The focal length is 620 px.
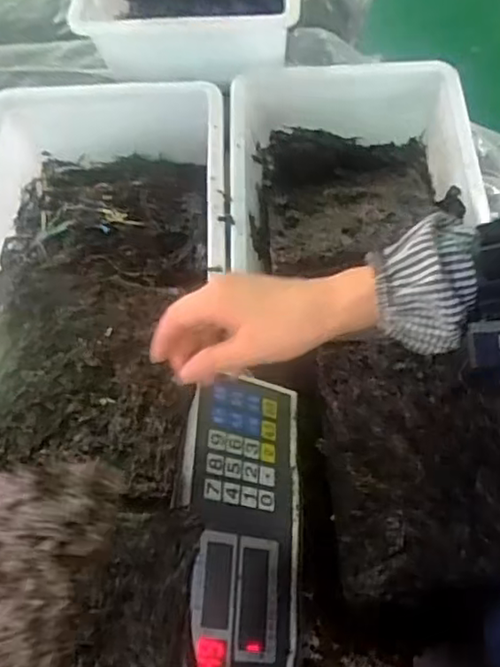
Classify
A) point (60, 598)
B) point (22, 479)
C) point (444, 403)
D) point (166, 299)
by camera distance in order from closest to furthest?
point (60, 598) → point (22, 479) → point (444, 403) → point (166, 299)

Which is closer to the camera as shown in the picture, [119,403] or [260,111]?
[119,403]

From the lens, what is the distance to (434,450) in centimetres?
47.4

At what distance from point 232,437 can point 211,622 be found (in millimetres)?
154

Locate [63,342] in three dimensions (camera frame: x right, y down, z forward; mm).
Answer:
(-151, 12, 537)

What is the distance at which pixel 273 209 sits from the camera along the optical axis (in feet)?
2.362

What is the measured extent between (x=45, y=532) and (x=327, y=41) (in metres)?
0.877

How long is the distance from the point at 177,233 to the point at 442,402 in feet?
1.222

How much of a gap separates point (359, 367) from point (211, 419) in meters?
0.134

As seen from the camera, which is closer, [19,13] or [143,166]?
[143,166]

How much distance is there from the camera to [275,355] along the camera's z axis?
408 mm

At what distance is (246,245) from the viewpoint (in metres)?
0.701

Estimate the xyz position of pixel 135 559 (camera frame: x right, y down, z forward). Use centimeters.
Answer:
(-7.2, 14.6, 39.1)

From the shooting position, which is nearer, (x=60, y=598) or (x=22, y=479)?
(x=60, y=598)

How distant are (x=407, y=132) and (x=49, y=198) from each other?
462mm

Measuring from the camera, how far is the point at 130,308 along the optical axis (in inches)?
21.68

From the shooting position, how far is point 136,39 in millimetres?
812

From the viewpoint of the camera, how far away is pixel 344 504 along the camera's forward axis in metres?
0.465

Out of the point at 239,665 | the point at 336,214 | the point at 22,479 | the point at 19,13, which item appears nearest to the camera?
the point at 22,479

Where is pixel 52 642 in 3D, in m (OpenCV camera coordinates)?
(-0.075, 0.120, 0.235)

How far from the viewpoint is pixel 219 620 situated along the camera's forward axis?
17.83 inches

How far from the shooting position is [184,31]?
79.8cm

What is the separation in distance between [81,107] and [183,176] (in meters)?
0.138
